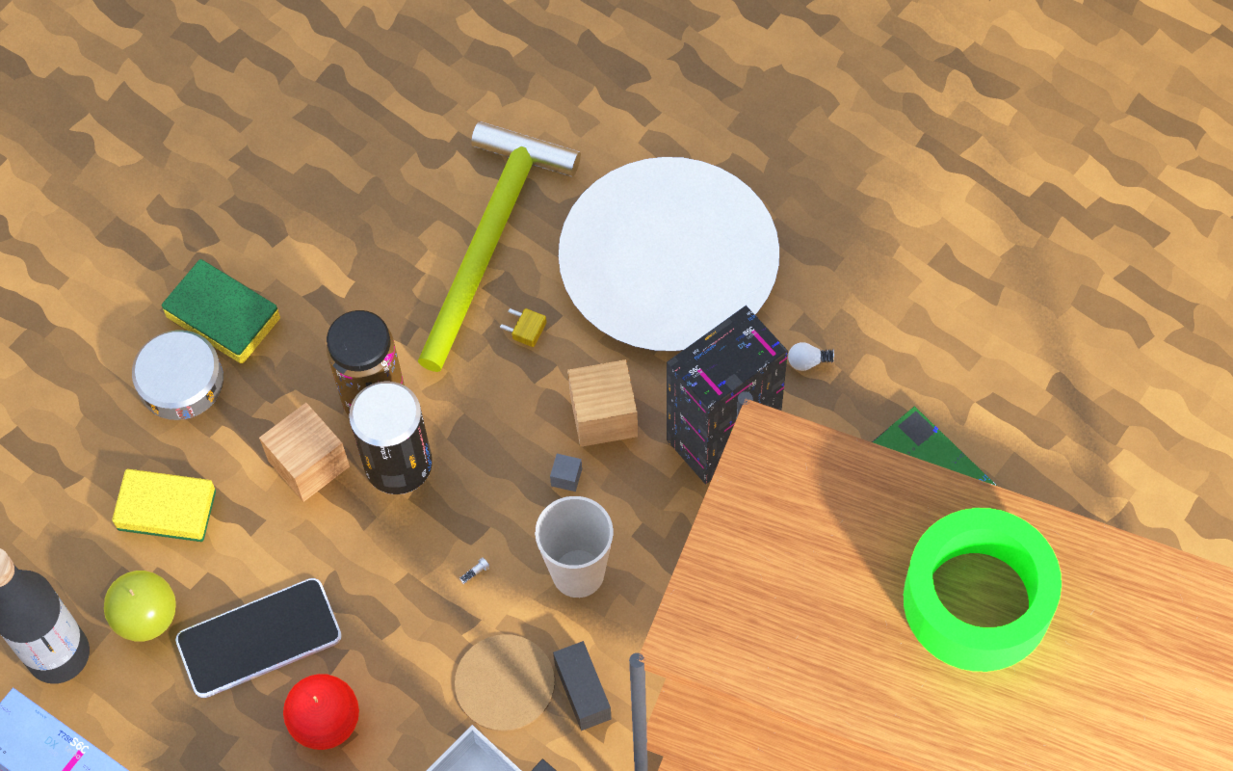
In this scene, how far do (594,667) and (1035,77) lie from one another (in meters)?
0.788

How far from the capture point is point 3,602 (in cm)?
196.8

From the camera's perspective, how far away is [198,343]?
87.96 inches

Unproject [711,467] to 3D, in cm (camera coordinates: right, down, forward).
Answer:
(9.0, 7.8, 216.9)

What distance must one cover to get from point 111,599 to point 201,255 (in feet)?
1.298

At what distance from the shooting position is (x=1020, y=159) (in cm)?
234.6

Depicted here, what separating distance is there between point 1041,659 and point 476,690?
62.7 cm

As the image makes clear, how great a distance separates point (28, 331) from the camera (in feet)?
7.492

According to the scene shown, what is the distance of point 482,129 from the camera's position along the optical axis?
2.343 m

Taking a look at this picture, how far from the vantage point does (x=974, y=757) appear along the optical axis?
1.638 m

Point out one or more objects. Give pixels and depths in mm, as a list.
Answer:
- hammer [491,225]: 2296 mm
- block [582,685]: 2074 mm

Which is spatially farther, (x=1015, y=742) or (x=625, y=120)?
(x=625, y=120)

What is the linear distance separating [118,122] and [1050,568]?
3.887ft

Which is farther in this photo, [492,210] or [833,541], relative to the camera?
[492,210]

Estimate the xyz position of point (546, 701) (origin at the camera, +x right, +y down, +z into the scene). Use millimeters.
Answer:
(-64, 290, 2102)

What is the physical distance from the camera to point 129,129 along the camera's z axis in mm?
2383

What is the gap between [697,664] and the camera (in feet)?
5.487

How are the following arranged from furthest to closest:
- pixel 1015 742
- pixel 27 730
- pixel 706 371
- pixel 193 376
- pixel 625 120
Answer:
1. pixel 625 120
2. pixel 193 376
3. pixel 706 371
4. pixel 27 730
5. pixel 1015 742
